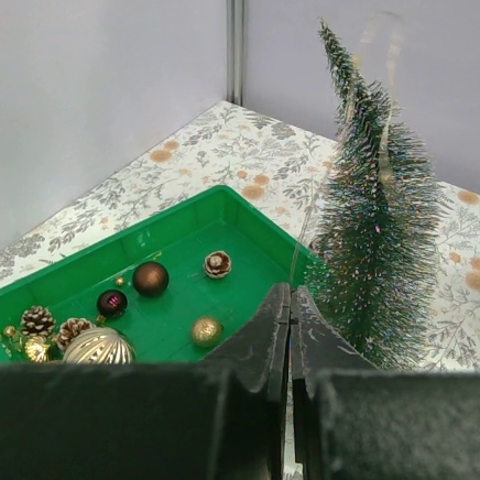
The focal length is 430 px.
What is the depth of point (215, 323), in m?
0.533
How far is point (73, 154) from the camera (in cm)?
67.2
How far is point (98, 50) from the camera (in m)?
0.634
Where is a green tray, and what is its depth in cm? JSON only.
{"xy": [216, 220], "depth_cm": 70.0}
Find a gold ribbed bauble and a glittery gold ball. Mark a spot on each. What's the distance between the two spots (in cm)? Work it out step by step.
Gold ribbed bauble: at (98, 346), depth ~ 45.5 cm
Glittery gold ball: at (208, 330), depth ~ 52.3 cm
Difference across the image ~ 10.5 cm
Depth difference = 52.3 - 45.5 = 6.8 cm
Straight-line distance = sqrt(difference across the image**2 + depth difference**2) = sqrt(10.5**2 + 6.8**2) = 12.5 cm
